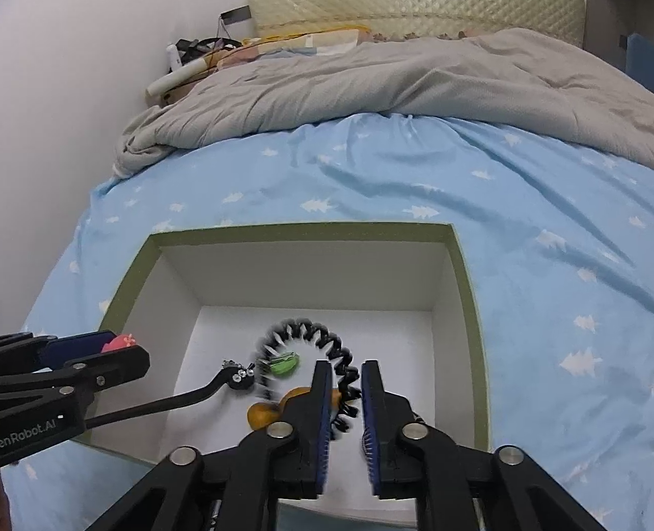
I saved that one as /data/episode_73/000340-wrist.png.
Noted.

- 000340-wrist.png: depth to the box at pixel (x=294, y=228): 22 cm.
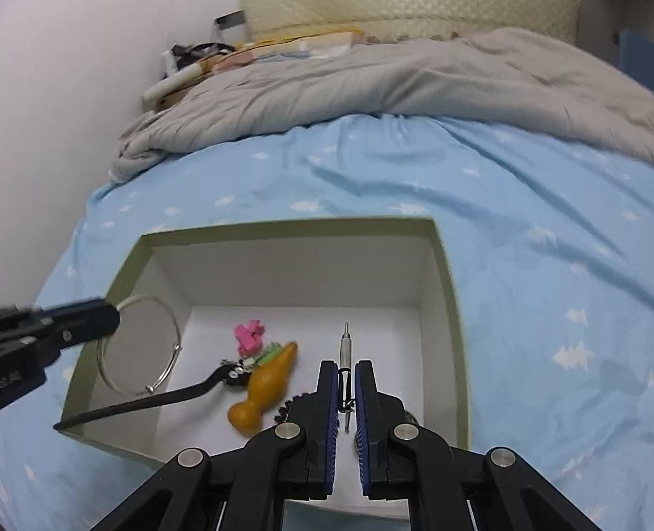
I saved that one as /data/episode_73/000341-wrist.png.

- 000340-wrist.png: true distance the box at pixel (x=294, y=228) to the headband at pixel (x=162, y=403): 16 cm.
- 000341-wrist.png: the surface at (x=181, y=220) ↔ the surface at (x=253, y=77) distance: 64 cm.
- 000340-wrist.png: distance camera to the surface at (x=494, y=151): 43 cm.
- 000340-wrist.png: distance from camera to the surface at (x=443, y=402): 20 cm.
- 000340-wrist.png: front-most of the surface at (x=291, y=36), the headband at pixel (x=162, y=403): The headband at pixel (x=162, y=403).
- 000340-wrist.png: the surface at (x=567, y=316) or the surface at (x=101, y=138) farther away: The surface at (x=101, y=138).
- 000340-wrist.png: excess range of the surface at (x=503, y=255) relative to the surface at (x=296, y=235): 8 cm.
